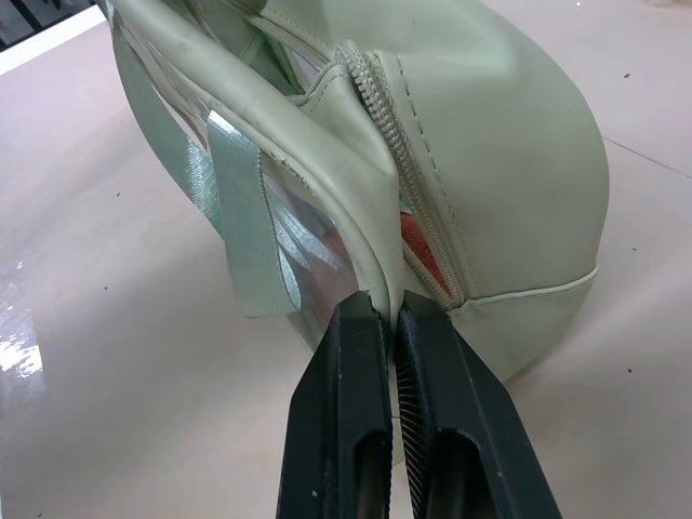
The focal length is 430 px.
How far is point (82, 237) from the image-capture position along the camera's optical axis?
331 mm

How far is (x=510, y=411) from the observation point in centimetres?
6.5

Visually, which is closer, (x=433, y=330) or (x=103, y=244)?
(x=433, y=330)

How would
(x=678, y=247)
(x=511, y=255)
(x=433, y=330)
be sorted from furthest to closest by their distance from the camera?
(x=678, y=247)
(x=511, y=255)
(x=433, y=330)

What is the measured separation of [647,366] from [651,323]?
0.80 inches

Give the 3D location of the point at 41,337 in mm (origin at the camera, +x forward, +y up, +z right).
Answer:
(276, -51, -196)

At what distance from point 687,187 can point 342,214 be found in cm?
21.9

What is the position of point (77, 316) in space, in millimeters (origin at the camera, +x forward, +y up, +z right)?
(280, -38, -174)

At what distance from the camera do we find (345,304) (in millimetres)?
83

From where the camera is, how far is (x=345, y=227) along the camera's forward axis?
8.5 centimetres

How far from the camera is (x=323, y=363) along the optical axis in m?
0.072

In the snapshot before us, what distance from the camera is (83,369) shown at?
25.2 cm

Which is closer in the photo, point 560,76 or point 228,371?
point 560,76

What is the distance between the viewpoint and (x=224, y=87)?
9.3 cm

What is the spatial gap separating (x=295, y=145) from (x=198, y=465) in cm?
17.8

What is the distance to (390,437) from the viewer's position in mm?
61

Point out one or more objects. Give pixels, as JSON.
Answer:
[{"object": "pouch", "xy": [508, 162]}]
